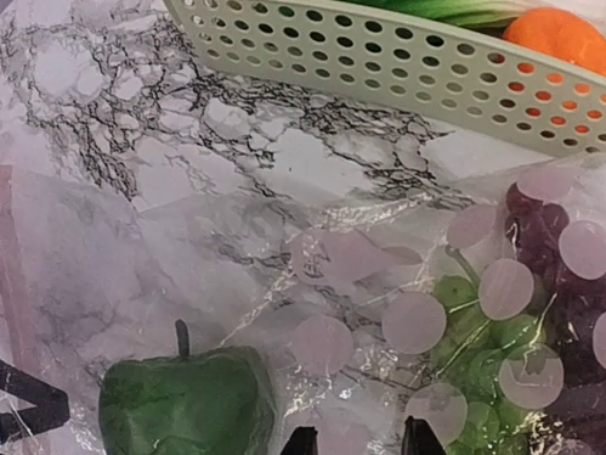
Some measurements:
Imagine the robot picked up the green pepper at 183,428 and placed it at the pale green lattice basket at 396,57. Would it have moved the object closer to the camera or farther from the camera? Answer: farther
Hey, can you tell me whether the gripper is to the left of the pale green lattice basket at 396,57? (Y/N) Answer: Y
would moving the gripper left put more distance between it and the green pepper at 183,428? (Y/N) Answer: N
Which direction on screen, down or up, brings the green pepper at 183,428 to the pale green lattice basket at 396,57? Answer: up
